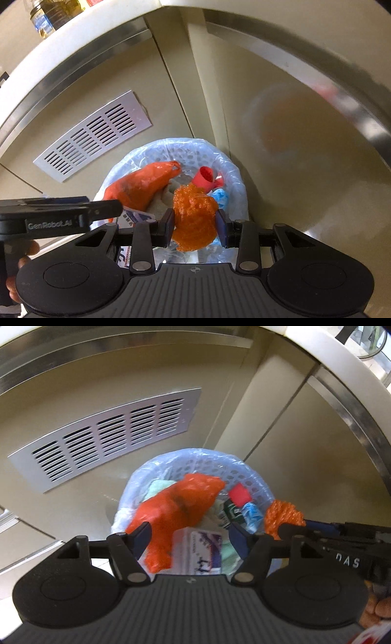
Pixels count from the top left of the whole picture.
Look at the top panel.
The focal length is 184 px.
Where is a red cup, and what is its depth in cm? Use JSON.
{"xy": [205, 178], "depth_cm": 27.4}
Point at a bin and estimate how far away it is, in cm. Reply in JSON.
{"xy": [240, 188], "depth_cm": 24.2}
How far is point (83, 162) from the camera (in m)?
0.304
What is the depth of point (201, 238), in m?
0.131
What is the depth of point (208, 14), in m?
0.132
